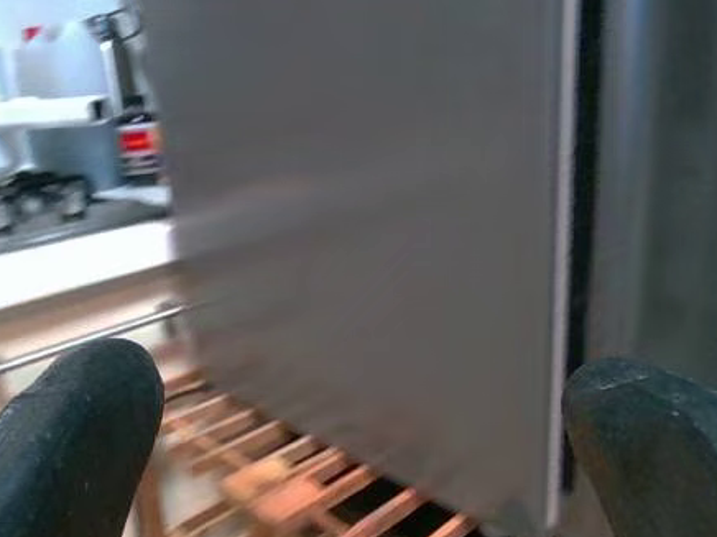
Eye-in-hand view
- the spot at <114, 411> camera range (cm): 8.0
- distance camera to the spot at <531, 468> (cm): 37.5
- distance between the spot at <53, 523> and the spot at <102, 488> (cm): 1.3
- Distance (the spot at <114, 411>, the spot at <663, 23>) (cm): 27.9
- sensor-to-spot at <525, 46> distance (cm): 30.4
